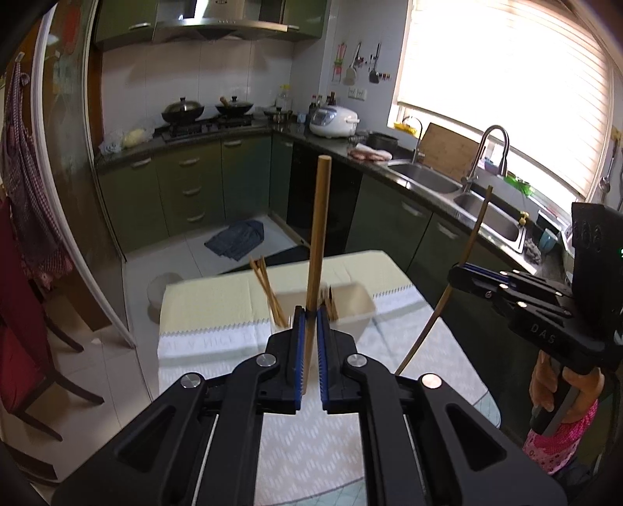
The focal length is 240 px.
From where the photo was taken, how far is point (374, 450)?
0.143 feet

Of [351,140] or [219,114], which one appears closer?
[351,140]

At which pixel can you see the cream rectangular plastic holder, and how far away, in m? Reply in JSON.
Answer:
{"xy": [352, 308], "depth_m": 0.377}

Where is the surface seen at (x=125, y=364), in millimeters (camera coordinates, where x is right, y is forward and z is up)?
(-981, 896, -580)

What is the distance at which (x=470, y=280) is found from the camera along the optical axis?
15.5cm

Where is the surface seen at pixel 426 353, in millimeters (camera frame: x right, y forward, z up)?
(249, 434, -208)

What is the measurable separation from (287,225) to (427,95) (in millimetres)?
1439

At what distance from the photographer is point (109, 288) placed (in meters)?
0.946

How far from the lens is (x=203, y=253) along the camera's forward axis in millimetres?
1647

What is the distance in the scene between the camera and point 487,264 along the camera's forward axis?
0.722m

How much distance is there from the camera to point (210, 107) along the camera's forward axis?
1631 mm

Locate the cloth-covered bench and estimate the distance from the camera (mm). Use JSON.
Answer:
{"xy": [296, 436], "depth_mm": 297}

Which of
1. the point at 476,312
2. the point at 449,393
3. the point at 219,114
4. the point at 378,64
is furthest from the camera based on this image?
the point at 219,114

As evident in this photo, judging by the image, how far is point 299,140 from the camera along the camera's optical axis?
1395mm

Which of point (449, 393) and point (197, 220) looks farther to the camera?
point (197, 220)

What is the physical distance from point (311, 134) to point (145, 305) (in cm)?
157.2

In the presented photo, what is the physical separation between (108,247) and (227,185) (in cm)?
97.0

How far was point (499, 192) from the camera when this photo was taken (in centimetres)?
99.8

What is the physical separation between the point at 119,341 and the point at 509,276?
158.2 cm
